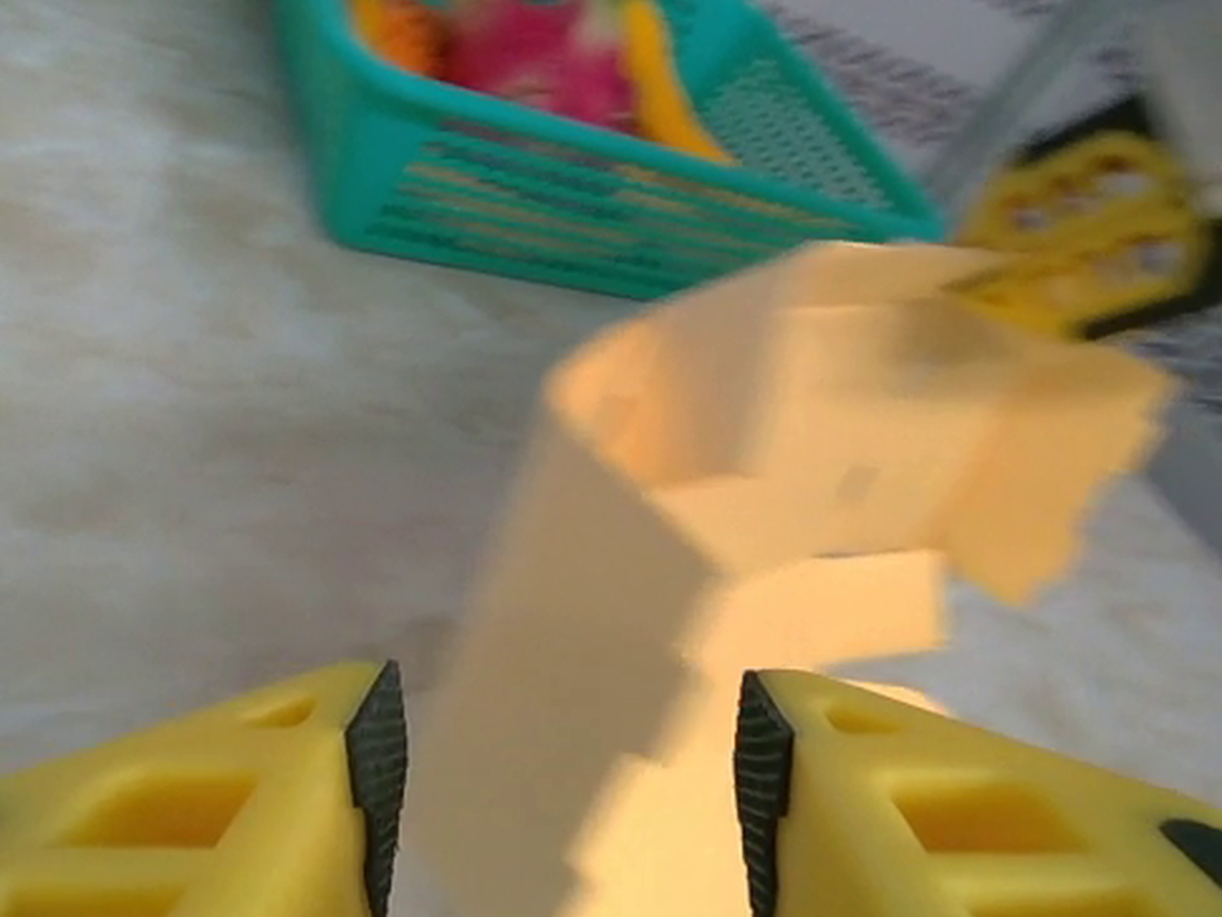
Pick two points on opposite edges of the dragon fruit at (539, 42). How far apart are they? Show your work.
True size ≈ 8.9 cm
Edge pixels: (448, 22), (623, 61)
Size in the image = √((623 - 448)² + (61 - 22)²) = 179 px
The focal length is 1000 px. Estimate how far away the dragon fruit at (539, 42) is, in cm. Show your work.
Depth = focal length · true size / size in the image = 1000 · 8.9 / 179 = 49.7 cm
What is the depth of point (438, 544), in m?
0.351
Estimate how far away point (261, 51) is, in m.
0.535
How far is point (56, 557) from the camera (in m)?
0.280
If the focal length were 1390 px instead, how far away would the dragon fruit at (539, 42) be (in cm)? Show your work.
Depth = focal length · true size / size in the image = 1390 · 8.9 / 179 = 69.1 cm
